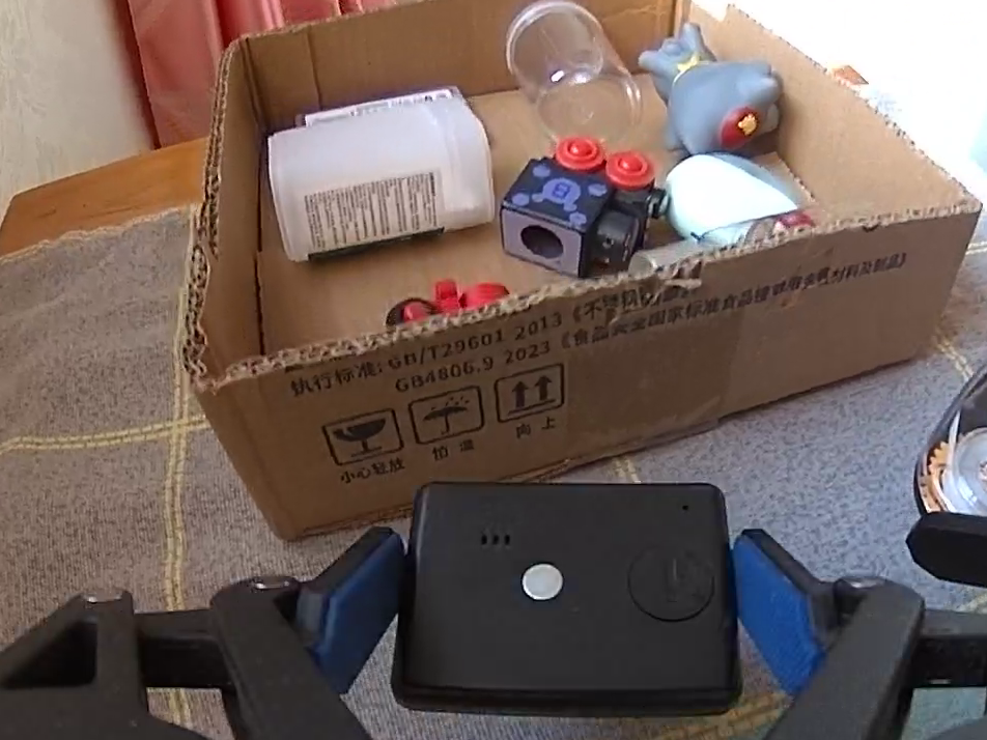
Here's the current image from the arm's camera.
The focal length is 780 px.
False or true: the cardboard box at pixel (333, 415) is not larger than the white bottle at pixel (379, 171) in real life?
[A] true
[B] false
B

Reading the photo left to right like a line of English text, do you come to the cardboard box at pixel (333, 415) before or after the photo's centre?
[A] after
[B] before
B

